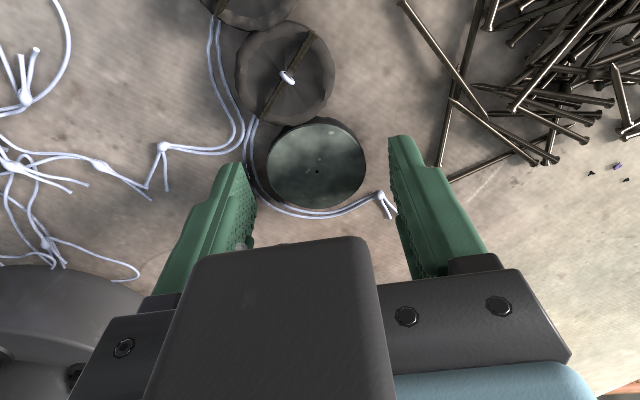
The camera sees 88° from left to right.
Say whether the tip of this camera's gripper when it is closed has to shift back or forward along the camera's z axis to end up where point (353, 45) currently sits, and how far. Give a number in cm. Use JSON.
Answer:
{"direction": "back", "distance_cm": 2.2}

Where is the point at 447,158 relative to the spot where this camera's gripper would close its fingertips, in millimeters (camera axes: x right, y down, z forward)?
(66, -9, 12)

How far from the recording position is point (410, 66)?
0.141 metres

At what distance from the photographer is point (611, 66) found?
12.6 cm

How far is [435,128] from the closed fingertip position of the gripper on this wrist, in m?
0.061

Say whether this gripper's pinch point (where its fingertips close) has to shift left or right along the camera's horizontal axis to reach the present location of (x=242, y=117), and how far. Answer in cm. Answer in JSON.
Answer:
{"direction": "left", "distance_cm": 3.5}

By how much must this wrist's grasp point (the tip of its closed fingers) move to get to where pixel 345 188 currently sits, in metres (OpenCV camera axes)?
(0.014, 0.006, 0.008)

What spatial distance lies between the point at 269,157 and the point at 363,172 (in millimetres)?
46

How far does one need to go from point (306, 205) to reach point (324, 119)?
0.046 meters

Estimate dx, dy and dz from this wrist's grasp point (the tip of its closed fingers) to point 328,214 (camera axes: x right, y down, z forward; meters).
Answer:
(0.006, 0.021, 0.033)

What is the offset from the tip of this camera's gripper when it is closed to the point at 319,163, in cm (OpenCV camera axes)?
(0.1, -0.5, -0.1)

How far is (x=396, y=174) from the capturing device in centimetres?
12.4

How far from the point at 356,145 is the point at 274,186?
4.5cm

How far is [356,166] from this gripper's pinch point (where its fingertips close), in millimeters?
19

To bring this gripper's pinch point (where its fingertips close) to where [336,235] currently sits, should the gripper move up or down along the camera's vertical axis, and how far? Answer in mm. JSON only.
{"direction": "down", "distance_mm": 34}

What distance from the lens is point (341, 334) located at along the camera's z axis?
42mm

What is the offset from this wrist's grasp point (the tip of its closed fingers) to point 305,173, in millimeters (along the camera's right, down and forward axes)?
(-6, -1, 3)

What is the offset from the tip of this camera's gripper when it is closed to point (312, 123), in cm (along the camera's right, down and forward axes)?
(-0.2, -2.1, -1.2)

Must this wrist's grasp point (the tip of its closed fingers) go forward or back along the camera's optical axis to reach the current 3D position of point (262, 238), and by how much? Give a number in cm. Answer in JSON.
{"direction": "forward", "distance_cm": 4.4}

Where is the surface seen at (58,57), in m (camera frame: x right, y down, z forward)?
(-0.108, -0.059, 0.137)
